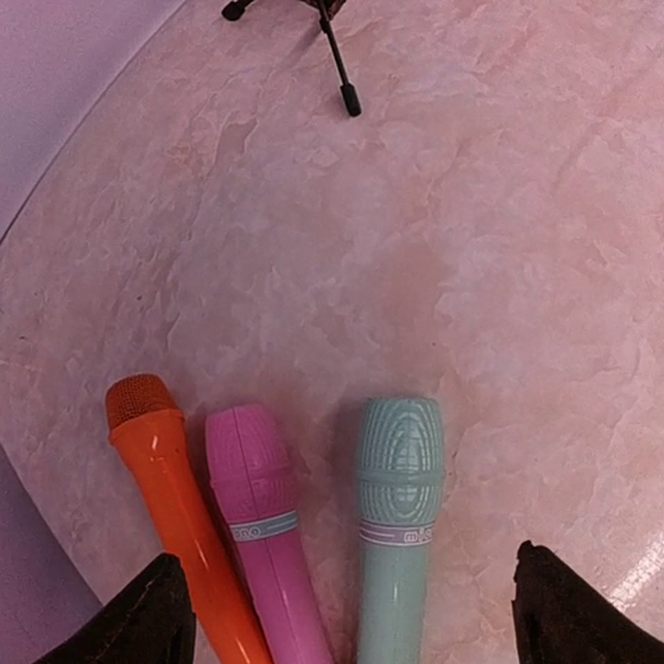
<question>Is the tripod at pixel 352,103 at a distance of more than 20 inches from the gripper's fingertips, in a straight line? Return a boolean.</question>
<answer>False</answer>
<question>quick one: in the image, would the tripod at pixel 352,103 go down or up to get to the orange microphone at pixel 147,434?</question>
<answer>Down.</answer>
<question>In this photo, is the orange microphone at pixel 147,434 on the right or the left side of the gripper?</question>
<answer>Left.</answer>
